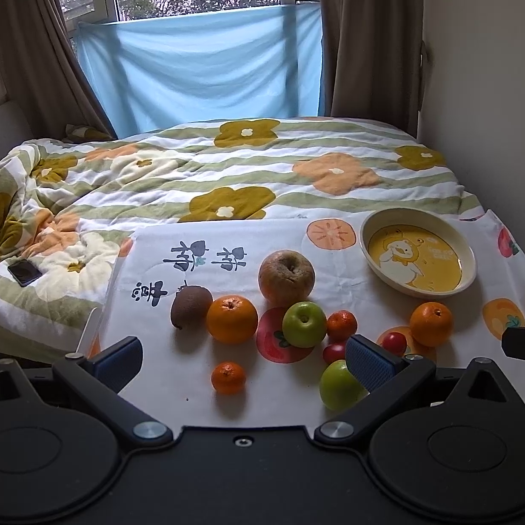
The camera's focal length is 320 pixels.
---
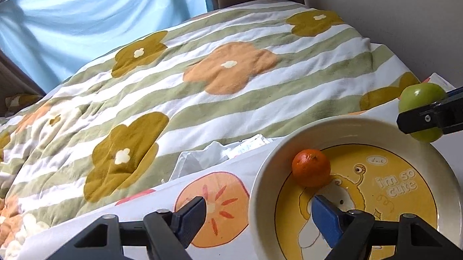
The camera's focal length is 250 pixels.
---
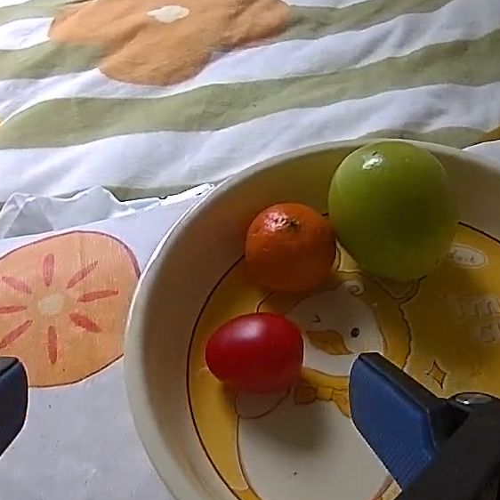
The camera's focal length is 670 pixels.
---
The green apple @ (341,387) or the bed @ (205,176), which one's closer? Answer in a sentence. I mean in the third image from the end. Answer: In the depth comparison of the bed @ (205,176) and the green apple @ (341,387), the closer one is the green apple.
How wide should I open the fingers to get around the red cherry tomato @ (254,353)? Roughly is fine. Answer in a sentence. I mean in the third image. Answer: The red cherry tomato @ (254,353) has a width of 4 cm.
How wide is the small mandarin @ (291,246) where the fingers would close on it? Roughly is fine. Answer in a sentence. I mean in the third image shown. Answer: A grasp on the small mandarin @ (291,246) requires a jaw opening of about 4 cm.
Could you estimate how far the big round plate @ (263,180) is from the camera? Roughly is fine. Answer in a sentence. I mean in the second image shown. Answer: From the lens, the big round plate @ (263,180) is about 22 cm away.
